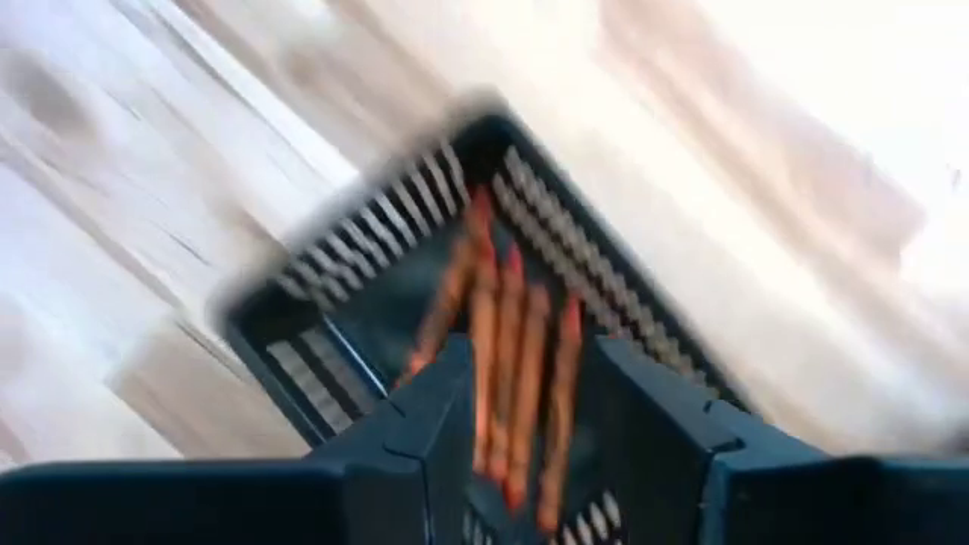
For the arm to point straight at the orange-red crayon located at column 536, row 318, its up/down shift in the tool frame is 3.2 cm down.
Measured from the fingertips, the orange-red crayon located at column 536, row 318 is 9.1 cm away.
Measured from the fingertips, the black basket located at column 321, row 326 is 11.6 cm away.
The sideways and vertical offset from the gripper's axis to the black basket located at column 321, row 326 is 7.9 cm left and 3.2 cm down.
